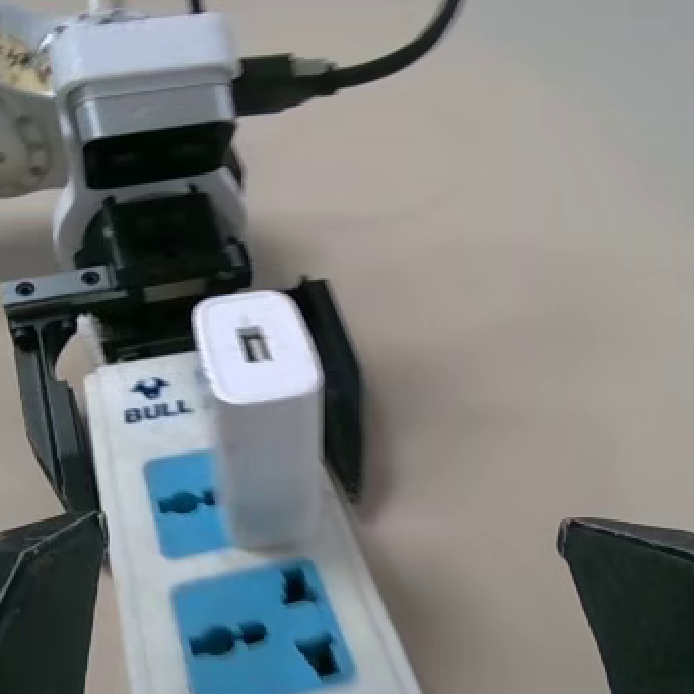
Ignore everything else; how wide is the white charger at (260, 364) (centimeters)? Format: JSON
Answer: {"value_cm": 2.4}
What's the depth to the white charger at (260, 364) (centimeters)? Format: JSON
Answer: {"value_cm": 17.5}
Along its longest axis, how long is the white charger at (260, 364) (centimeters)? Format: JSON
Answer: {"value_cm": 6.2}
